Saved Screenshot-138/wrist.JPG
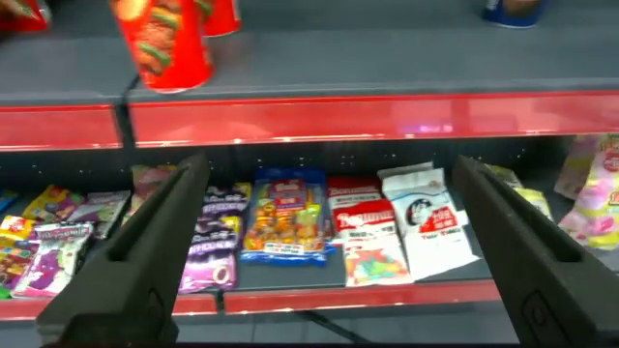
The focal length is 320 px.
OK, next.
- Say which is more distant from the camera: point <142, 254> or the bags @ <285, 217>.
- The bags @ <285, 217>.
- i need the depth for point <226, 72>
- About 31.3 cm.
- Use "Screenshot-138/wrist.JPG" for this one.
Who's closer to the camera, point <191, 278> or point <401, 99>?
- Point <401, 99>.
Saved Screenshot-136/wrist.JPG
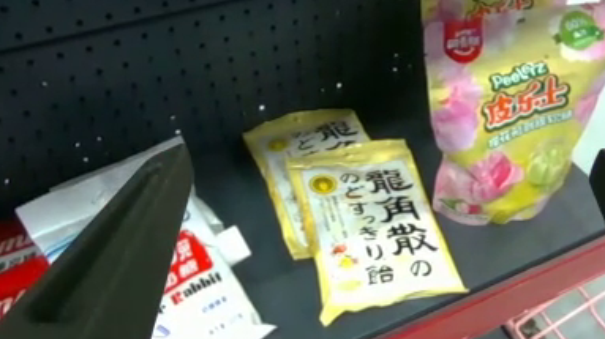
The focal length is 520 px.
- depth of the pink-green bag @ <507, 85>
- About 42.6 cm.
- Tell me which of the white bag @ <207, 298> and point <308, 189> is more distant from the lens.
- Point <308, 189>.
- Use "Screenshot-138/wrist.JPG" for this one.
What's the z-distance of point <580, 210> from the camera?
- About 60.8 cm.
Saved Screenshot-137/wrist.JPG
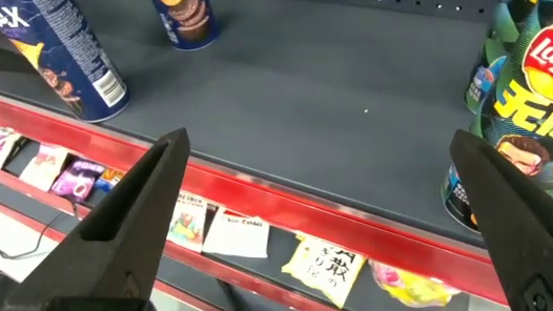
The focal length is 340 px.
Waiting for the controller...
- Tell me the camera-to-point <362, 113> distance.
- About 34.3 cm.
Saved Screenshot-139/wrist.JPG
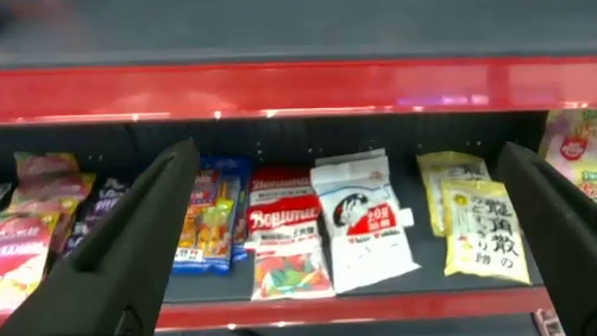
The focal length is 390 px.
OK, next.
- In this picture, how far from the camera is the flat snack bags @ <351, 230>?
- About 62.4 cm.
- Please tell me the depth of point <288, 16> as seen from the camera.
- About 34.5 cm.
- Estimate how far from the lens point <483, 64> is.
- About 28.4 cm.
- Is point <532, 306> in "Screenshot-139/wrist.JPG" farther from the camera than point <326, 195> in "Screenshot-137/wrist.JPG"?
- Yes.
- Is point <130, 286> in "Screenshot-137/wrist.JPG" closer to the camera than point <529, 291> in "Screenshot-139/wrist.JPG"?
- Yes.
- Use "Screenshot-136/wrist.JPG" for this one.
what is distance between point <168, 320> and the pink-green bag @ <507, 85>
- About 34.0 cm.
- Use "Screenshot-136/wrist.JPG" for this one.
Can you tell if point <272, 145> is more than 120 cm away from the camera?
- No.
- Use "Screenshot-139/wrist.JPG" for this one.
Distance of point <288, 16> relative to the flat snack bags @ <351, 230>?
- About 37.7 cm.
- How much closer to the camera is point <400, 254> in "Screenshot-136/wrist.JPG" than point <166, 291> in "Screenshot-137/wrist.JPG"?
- 66.7 cm.
